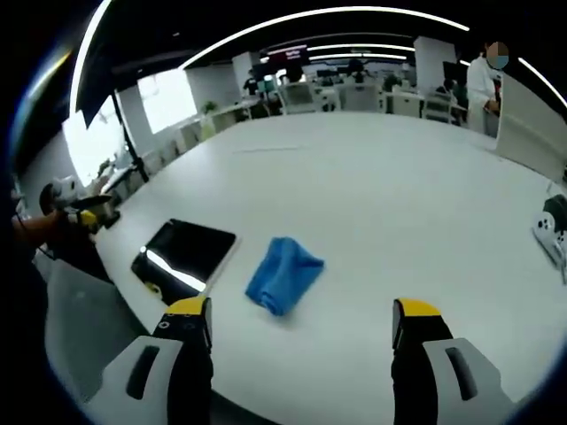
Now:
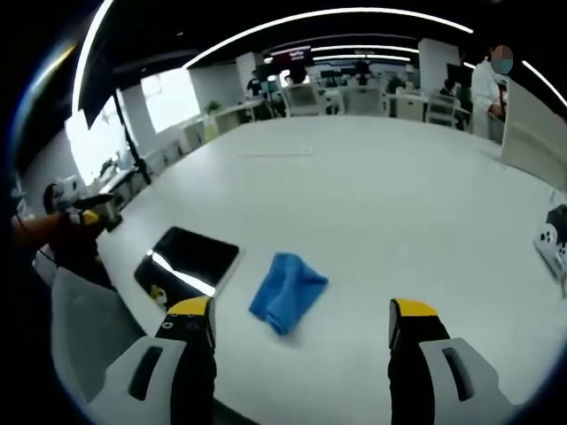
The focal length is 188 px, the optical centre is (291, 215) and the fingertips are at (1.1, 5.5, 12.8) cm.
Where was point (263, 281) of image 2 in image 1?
[259, 264]
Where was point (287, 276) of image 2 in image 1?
[283, 260]
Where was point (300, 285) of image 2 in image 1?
[297, 268]
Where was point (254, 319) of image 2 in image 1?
[250, 302]
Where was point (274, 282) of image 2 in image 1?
[270, 266]
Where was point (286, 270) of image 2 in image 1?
[282, 254]
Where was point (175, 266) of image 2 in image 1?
[172, 256]
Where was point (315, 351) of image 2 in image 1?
[313, 333]
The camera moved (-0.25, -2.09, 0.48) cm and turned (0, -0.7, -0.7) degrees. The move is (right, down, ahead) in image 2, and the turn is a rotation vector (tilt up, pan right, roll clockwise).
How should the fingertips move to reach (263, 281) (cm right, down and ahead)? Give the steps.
Same point in image 1: (259, 264)
Lens distortion: too large to triangulate
Estimated depth ≈ 23.2 cm
Right of the camera ≈ -3.7 cm
Down from the camera ≈ 8.5 cm
Offset = (right, down, depth) − fingertips = (-3.7, 8.5, 23.2) − (1.1, 5.5, 12.8) = (-4.8, 3.0, 10.4) cm
Between the fingers? no
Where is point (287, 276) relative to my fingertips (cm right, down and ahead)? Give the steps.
Same point in image 1: (283, 260)
Lens distortion: too large to triangulate
Estimated depth ≈ 21.4 cm
Right of the camera ≈ -0.5 cm
Down from the camera ≈ 7.2 cm
Offset = (right, down, depth) − fingertips = (-0.5, 7.2, 21.4) − (1.1, 5.5, 12.8) = (-1.6, 1.7, 8.6) cm
Between the fingers? no
